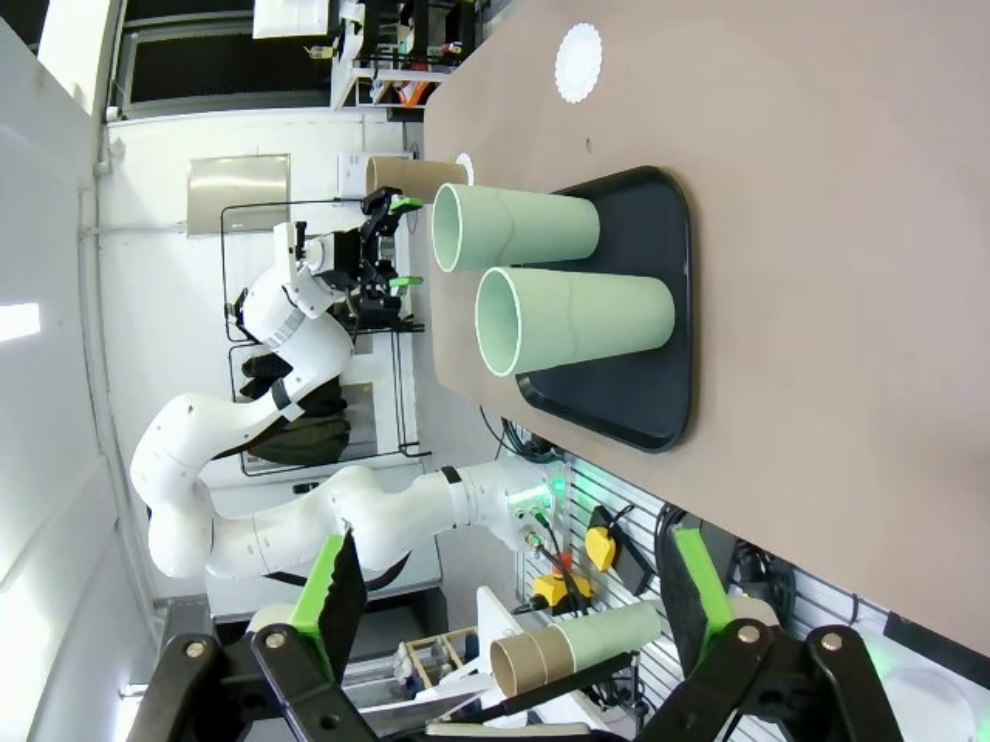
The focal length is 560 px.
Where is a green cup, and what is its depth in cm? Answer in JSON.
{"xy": [537, 317], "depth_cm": 40.8}
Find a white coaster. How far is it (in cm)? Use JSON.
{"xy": [579, 54], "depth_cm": 54.4}
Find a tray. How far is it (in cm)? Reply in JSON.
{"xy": [630, 398], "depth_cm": 55.3}
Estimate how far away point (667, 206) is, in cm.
46.3
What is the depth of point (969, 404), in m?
0.239
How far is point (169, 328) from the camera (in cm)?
369.4
